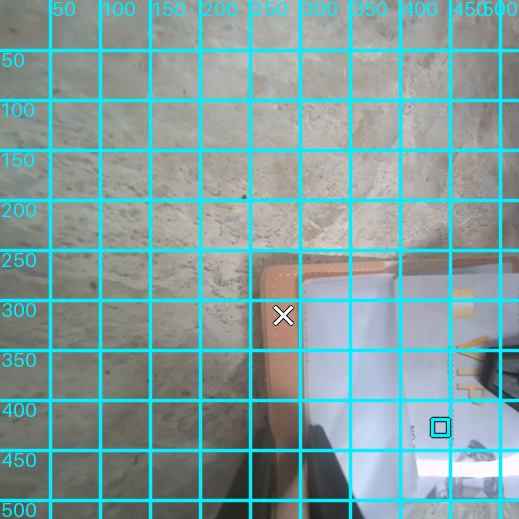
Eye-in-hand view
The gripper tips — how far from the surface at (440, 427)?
3 inches
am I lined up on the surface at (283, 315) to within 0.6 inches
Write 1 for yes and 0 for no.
0
